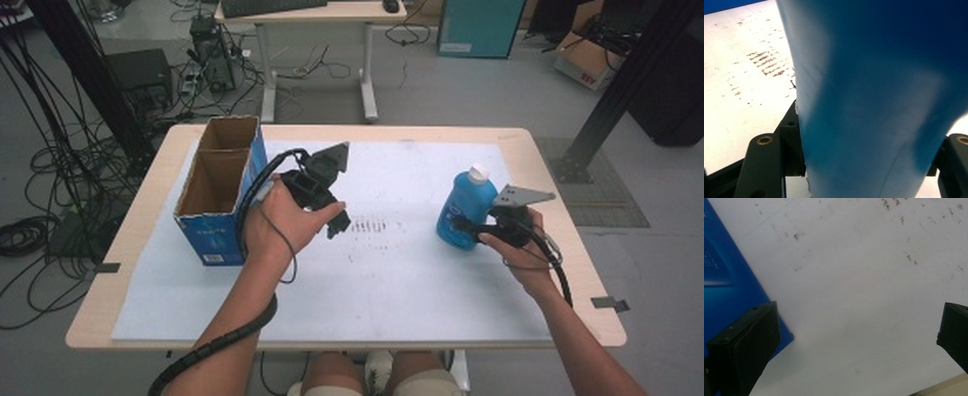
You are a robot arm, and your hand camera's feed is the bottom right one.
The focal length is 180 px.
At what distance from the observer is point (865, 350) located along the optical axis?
0.783 feet

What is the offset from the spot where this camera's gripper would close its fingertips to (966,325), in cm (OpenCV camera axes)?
(4.3, 0.6, -3.7)

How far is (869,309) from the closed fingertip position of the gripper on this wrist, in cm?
12.2

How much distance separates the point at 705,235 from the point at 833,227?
0.485 feet

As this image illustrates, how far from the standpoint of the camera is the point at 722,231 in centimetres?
23.7

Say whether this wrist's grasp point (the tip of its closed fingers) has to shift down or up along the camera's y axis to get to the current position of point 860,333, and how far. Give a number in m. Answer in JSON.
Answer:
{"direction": "down", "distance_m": 0.042}

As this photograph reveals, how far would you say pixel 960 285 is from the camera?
20.7cm

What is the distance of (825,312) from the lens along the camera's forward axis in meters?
0.24

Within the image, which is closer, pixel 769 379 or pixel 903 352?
pixel 903 352

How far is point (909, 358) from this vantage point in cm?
23.0

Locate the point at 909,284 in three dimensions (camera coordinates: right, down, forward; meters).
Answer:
(0.090, -0.016, 0.217)

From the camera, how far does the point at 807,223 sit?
0.749 feet

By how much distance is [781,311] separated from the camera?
0.25 metres

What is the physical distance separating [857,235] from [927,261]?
8.9 cm

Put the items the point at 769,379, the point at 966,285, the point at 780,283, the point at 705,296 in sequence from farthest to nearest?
the point at 769,379 → the point at 780,283 → the point at 966,285 → the point at 705,296

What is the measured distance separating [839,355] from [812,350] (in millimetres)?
39

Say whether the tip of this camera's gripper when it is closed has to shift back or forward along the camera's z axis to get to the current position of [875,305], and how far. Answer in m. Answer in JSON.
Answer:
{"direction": "forward", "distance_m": 0.116}

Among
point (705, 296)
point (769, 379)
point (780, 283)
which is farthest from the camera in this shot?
point (769, 379)

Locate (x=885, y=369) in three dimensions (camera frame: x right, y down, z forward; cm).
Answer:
(6.7, 9.7, 23.7)

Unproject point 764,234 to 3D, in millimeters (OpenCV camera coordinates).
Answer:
(-95, -85, 240)

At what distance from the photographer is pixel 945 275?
20.9 centimetres

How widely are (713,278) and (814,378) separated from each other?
0.593 feet

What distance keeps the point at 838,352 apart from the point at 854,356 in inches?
0.91

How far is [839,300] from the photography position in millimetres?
235

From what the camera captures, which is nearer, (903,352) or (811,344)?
(903,352)

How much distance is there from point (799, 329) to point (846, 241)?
0.439 ft

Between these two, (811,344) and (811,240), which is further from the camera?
(811,344)
